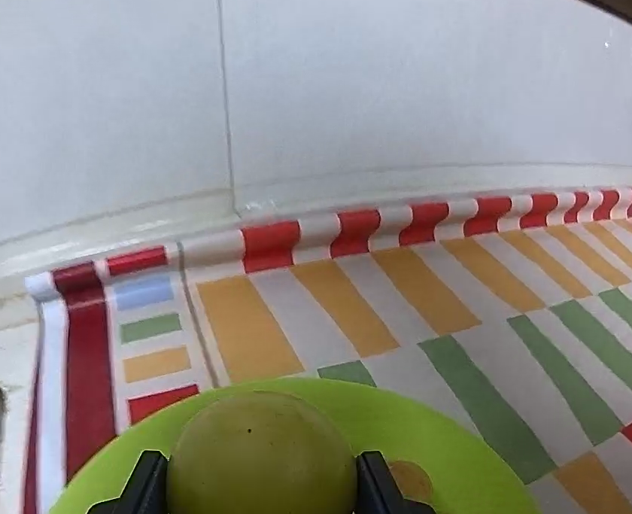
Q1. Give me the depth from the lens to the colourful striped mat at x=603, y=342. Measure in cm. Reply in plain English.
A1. The distance from the camera to the colourful striped mat at x=603, y=342 is 29.7 centimetres.

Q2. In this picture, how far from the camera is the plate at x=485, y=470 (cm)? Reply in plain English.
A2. Seen from the camera, the plate at x=485, y=470 lies at a depth of 18.6 centimetres.

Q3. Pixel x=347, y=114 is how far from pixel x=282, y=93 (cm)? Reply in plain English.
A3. The vector from pixel x=282, y=93 to pixel x=347, y=114 has a length of 5.4 centimetres.

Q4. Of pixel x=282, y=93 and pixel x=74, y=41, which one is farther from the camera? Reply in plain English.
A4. Looking at pixel x=74, y=41 and pixel x=282, y=93, the one further back is pixel x=282, y=93.

